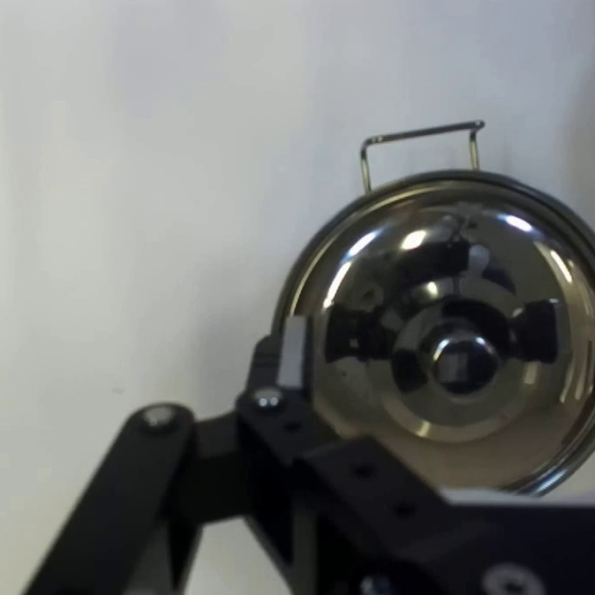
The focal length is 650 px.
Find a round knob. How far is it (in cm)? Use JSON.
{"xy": [465, 357], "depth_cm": 16.9}
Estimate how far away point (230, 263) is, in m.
0.211
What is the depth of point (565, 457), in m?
0.177
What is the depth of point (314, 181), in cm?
20.6
